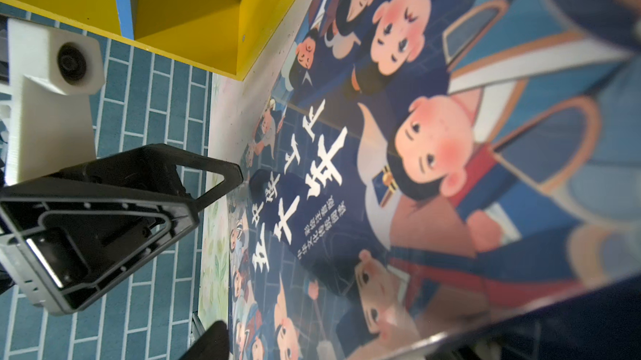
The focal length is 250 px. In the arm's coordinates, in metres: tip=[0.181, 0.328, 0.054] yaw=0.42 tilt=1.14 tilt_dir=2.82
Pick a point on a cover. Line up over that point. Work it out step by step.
Cover: pixel (402, 189)
Spot straight below the gripper: (326, 330)
Gap right in the picture ~ 0.042 m
Gap up in the picture ~ 0.045 m
Picture right, in the arm's axes = (cos(yaw), sin(yaw)) = (cos(0.42), sin(0.42)) = (0.913, 0.408)
Picture up, in the arm's axes = (-sin(yaw), cos(yaw)) = (-0.408, 0.913)
Move = gap right * picture right + gap up * picture up = 0.042 * (0.913, 0.408) + 0.045 * (-0.408, 0.913) = (0.020, 0.058) m
New position = tip + move = (0.181, 0.328) + (0.020, 0.058) = (0.201, 0.386) m
Length of the move = sqrt(0.020**2 + 0.058**2) = 0.061 m
Lined up before moving (within 0.02 m)? 0.061 >= 0.02, so no
